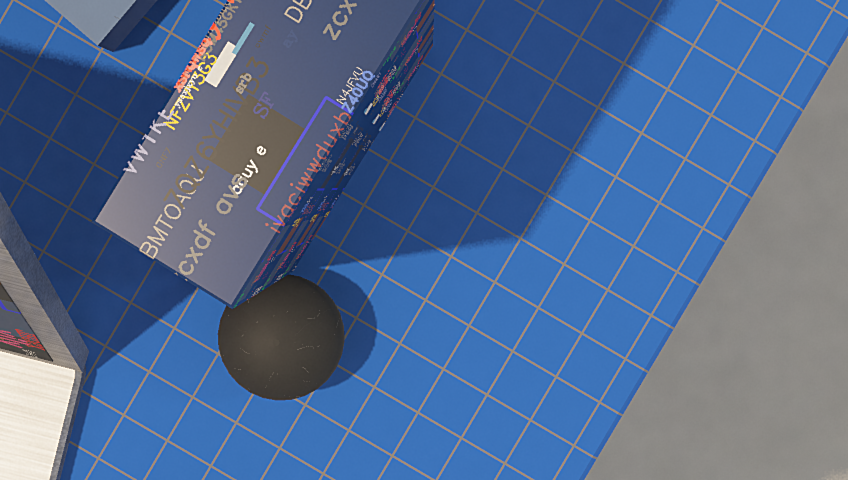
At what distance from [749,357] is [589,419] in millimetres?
945

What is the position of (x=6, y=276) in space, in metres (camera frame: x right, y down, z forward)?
(-0.115, 0.010, 0.481)

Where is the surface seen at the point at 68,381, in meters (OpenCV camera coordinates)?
(-0.124, 0.049, 0.607)

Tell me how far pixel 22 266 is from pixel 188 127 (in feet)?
0.257

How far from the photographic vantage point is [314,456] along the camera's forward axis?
2.033 feet

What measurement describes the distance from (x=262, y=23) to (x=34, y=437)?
0.242 metres

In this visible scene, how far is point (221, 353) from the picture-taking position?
589mm

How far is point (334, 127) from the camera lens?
1.387 feet

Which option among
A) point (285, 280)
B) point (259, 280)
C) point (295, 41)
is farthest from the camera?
point (285, 280)

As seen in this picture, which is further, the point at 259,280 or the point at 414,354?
the point at 414,354

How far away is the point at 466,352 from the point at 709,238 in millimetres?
95

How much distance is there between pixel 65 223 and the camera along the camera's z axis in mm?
617

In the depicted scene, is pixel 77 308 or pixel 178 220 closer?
pixel 178 220

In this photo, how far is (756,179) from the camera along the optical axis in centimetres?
61.6

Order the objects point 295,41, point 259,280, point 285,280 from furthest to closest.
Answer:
point 285,280, point 259,280, point 295,41

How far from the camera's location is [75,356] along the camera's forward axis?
58.7 centimetres

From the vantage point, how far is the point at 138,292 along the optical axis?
0.618m

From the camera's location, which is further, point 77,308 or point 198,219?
point 77,308

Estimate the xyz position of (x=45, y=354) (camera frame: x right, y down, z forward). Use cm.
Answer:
(-12.7, 3.9, 58.7)

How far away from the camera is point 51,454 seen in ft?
1.994

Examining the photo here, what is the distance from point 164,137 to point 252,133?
21 millimetres

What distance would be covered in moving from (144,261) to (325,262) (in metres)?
0.064

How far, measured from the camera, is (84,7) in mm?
586
